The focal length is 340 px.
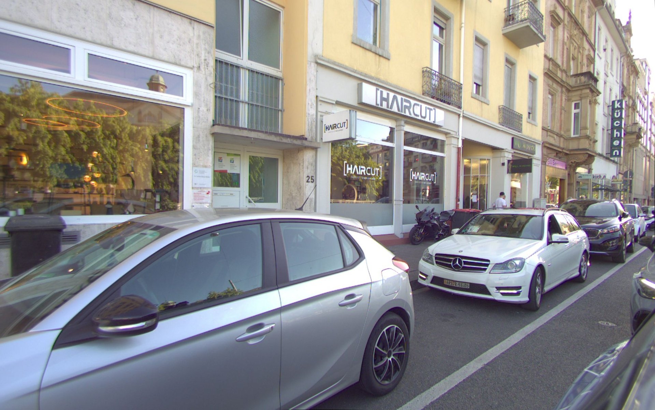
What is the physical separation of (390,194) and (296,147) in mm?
3775

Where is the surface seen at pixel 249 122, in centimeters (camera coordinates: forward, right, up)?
(765, -165, 172)

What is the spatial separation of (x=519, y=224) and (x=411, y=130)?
4358mm

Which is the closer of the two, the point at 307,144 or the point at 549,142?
the point at 307,144

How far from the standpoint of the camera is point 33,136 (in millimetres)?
12254

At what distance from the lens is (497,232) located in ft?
19.3

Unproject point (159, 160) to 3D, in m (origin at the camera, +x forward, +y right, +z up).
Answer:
(7.78, -3.76, 0.90)

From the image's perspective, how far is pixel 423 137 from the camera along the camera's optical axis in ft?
43.8

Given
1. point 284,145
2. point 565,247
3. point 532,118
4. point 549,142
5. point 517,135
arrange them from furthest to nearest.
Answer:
1. point 549,142
2. point 532,118
3. point 517,135
4. point 284,145
5. point 565,247

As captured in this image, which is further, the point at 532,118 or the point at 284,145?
the point at 532,118

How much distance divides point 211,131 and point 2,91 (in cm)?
511

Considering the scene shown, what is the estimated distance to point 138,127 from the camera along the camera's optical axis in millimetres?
9367

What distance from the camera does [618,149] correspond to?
94.7 feet

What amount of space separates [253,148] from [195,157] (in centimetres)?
190

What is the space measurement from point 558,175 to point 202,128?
2177 cm

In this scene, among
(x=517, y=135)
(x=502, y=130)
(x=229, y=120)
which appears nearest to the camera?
(x=229, y=120)

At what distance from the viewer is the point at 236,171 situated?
7.57 meters

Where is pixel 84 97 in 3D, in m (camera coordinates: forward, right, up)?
(5.74, -4.05, 1.68)

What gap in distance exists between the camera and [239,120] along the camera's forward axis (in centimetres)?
751

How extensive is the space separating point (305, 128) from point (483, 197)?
1254 cm

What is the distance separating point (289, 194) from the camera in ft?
26.8

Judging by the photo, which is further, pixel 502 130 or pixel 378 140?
pixel 502 130

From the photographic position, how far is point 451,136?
39.5 feet
